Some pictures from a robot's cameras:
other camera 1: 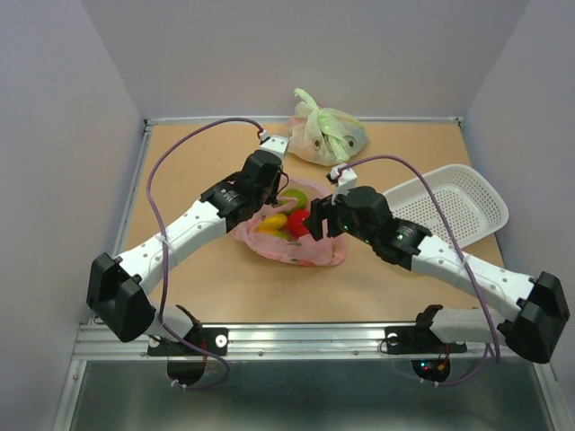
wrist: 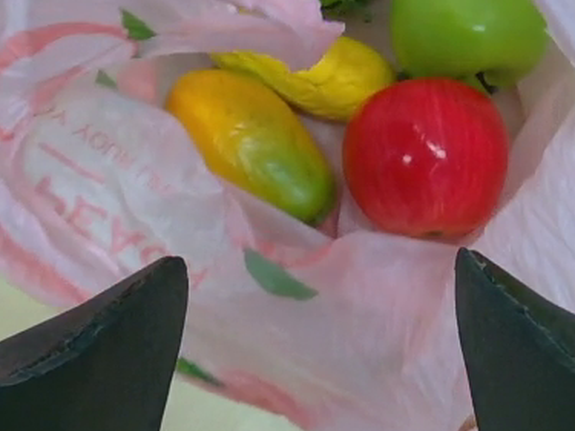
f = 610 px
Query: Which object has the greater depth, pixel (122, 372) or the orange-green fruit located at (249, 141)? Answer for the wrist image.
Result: orange-green fruit located at (249, 141)
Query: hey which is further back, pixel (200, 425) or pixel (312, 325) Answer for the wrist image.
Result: pixel (200, 425)
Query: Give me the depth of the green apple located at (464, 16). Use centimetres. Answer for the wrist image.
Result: 27.8
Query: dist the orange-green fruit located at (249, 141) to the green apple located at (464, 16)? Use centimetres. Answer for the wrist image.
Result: 11.8
